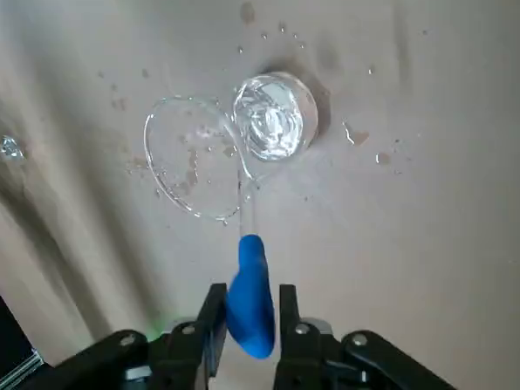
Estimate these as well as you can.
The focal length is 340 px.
Prompt: Is the fingertip distance to the pipette seen at (250, 290) shorter than 4 centimeters?
Response: yes

